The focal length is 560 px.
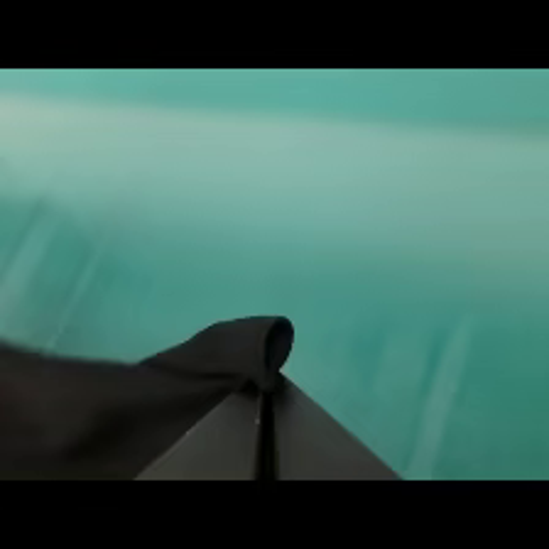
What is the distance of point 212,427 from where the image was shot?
12.6 centimetres

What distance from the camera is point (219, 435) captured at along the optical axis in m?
0.122
